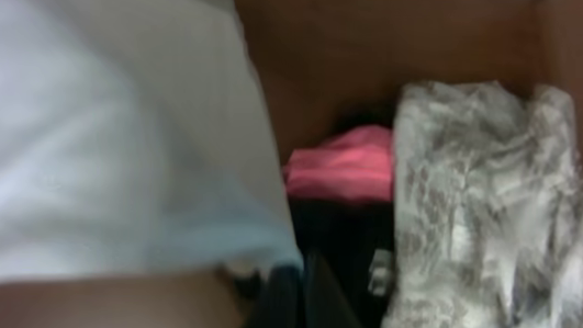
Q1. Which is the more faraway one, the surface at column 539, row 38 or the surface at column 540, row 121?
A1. the surface at column 539, row 38

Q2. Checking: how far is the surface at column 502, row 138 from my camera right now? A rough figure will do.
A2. 39 cm

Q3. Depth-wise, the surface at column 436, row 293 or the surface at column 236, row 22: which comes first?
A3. the surface at column 436, row 293

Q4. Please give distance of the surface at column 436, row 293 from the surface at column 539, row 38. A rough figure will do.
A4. 45 cm

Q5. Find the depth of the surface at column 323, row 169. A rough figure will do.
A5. 37 cm

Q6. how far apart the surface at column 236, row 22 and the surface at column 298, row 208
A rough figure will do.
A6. 24 cm

